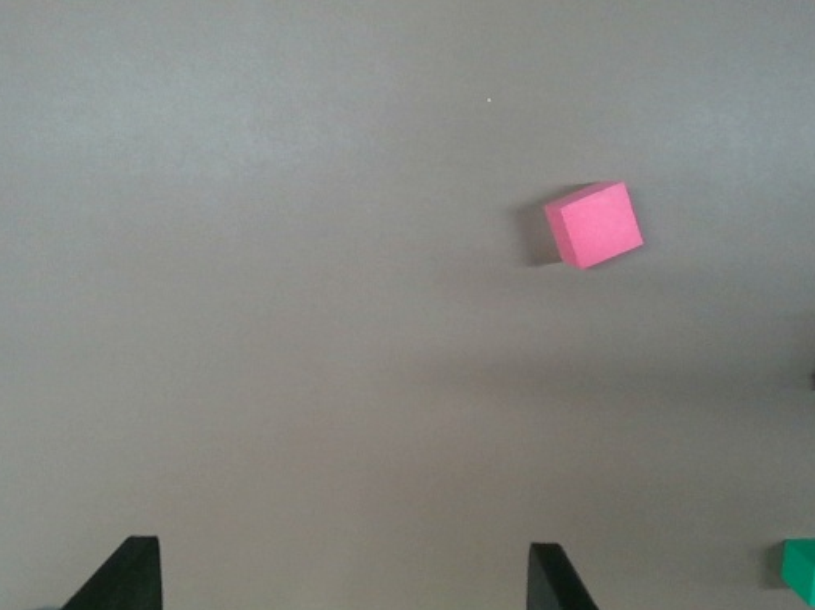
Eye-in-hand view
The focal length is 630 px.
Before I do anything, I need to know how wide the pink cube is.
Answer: about 6.8 centimeters
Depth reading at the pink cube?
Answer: about 54.8 centimeters
